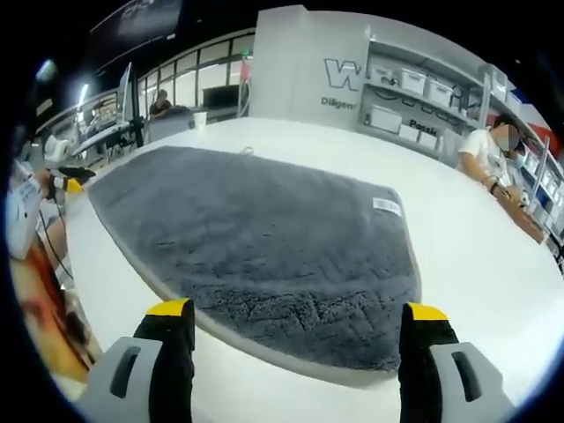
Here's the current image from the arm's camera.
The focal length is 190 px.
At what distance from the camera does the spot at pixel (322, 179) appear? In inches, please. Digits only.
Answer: 13.0
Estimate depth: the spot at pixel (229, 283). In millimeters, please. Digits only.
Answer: 143
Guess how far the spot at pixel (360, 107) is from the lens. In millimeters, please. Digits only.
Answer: 2036
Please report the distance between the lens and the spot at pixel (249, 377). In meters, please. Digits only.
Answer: 0.089
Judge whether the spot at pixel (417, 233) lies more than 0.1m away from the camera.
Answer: Yes.
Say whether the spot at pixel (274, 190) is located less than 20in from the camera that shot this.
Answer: Yes.
